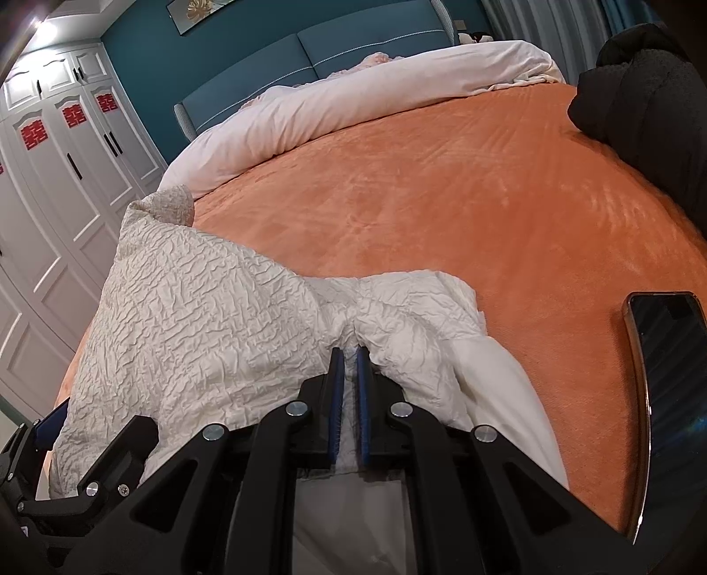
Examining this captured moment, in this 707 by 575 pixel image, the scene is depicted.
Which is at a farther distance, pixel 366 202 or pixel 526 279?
pixel 366 202

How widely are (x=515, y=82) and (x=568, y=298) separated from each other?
94.5cm

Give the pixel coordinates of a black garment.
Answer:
(649, 84)

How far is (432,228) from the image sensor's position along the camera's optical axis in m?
0.224

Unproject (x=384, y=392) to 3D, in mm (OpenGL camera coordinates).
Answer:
(11, -35, -86)

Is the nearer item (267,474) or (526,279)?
(267,474)

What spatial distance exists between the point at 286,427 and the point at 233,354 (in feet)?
0.141

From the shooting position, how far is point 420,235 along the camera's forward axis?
0.224 metres

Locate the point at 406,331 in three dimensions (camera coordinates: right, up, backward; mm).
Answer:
(23, -19, -113)

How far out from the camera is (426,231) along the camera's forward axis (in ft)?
0.737

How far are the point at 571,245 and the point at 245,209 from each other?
1.688 ft

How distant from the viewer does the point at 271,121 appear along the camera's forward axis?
732 mm

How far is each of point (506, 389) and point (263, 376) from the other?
9.4cm

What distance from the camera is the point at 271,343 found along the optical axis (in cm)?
10.6

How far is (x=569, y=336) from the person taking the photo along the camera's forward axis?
0.363ft

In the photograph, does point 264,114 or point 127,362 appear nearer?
point 127,362

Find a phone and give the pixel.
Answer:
[663, 354]

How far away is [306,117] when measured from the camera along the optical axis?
2.329ft

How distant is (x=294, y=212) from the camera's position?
0.367 metres
